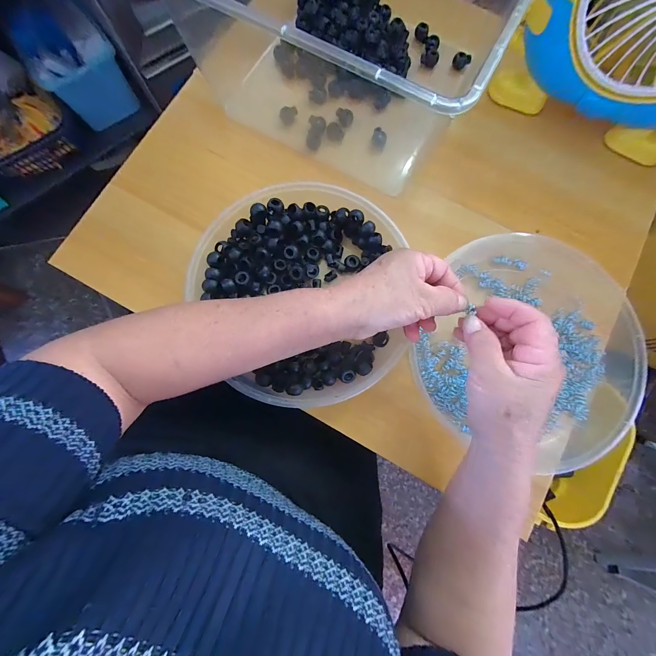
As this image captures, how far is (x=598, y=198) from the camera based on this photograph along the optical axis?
0.361 metres

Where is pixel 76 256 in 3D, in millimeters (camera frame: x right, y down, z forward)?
(-317, -90, 369)

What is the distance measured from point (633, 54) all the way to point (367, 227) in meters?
0.333

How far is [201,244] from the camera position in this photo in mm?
296

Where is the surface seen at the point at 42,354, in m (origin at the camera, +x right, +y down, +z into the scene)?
(-0.177, 0.017, 0.181)

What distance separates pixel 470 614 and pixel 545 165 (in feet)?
1.645

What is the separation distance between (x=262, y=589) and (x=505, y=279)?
0.359 metres

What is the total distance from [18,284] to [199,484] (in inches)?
51.08

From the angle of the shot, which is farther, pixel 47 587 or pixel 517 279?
pixel 517 279

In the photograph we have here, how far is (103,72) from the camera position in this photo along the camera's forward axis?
0.840 m

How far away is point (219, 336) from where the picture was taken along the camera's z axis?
0.684ft

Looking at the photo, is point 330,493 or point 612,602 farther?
point 612,602

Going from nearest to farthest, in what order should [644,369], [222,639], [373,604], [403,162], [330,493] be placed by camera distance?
[222,639] → [373,604] → [644,369] → [403,162] → [330,493]

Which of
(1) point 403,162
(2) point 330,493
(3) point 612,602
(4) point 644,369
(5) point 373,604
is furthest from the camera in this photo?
(3) point 612,602

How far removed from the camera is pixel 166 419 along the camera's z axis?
352 mm

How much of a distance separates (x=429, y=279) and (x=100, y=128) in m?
1.147

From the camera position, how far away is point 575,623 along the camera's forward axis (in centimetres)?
79.5

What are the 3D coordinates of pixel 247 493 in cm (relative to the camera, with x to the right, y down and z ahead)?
(-5.7, 11.7, 20.7)

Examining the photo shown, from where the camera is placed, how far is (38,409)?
15.9 cm

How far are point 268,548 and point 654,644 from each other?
1393mm

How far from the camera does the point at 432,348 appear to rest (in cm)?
31.8

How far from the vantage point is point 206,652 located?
0.445 feet

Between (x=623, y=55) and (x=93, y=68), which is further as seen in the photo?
(x=93, y=68)
